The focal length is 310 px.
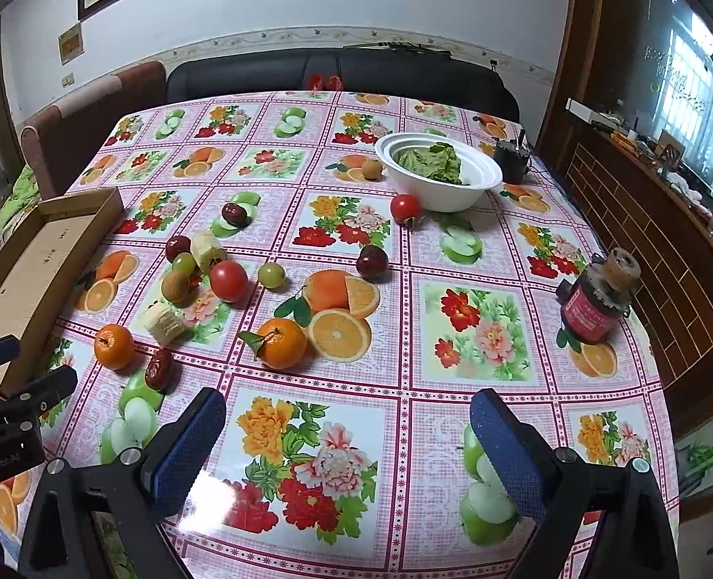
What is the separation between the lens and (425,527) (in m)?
0.14

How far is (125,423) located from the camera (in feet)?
0.52

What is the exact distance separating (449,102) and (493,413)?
5.046ft

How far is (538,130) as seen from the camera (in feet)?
4.45

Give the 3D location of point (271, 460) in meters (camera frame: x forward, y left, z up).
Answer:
(0.161, 0.051, -0.103)

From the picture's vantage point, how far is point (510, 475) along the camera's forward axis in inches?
2.71

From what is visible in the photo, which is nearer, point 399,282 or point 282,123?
point 399,282

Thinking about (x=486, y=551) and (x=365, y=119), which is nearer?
(x=486, y=551)

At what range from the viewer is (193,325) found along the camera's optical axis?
22.4cm

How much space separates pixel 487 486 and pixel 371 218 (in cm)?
27.7

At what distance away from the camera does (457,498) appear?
14.8 centimetres

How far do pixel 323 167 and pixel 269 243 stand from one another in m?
0.17

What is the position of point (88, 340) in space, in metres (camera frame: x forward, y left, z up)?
(0.199, 0.242, -0.043)

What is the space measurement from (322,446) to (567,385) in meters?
0.20

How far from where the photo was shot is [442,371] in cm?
21.4

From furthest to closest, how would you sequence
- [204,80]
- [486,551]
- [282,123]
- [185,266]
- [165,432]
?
[204,80] → [282,123] → [185,266] → [486,551] → [165,432]

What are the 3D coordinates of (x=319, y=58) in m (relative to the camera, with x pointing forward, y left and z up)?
(1.177, 0.165, 1.117)

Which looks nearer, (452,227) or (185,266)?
(185,266)

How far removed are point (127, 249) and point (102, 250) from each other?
1.80 inches

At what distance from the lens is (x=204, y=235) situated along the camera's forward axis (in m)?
0.26

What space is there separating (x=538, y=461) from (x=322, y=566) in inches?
5.43

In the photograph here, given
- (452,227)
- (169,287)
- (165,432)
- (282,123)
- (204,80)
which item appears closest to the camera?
(165,432)

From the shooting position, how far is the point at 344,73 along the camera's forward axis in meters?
1.19
